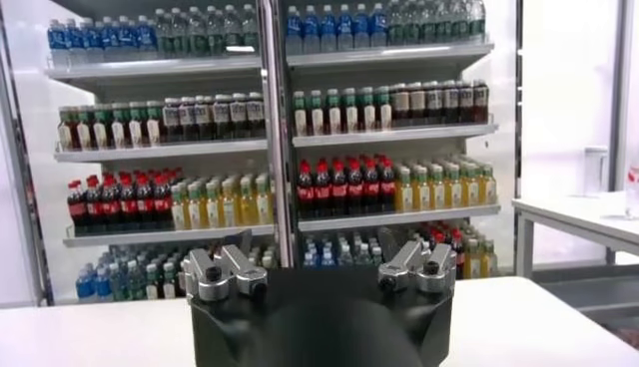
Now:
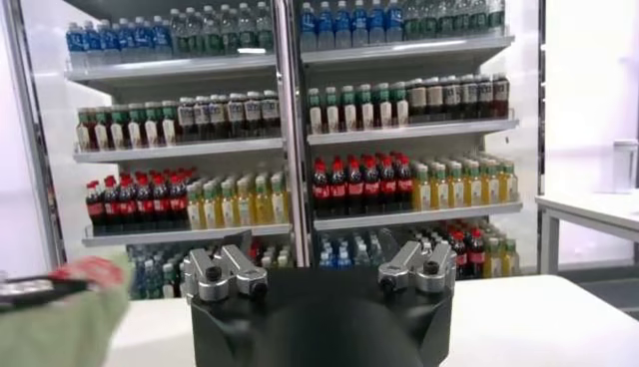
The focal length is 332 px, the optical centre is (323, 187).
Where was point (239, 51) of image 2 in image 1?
[225, 52]
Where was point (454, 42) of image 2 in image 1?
[437, 48]
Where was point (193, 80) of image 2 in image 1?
[178, 80]
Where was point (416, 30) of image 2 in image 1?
[400, 36]
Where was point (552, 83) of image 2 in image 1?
[528, 89]
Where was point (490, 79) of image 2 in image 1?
[471, 85]
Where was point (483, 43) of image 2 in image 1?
[464, 50]
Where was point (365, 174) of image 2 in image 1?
[349, 176]
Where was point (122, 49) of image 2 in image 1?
[105, 48]
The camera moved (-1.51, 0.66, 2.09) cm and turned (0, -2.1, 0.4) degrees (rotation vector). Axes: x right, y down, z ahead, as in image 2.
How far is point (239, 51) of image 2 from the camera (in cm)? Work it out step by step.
In image 1: (225, 52)
Lens distortion: small
Corrected for the turn = (225, 52) rotated by (0, 2.1, -0.4) degrees = (237, 54)
Disparity in y = 54 − 51 = 3 px, too small to triangulate
Estimated depth ≈ 141.8 cm
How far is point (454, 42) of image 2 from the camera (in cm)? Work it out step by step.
In image 1: (437, 48)
Lens distortion: small
Corrected for the turn = (437, 48) rotated by (0, 2.1, -0.4) degrees = (450, 45)
Disparity in x = 450 − 454 = -4 px, too small to triangulate
Estimated depth ≈ 137.6 cm
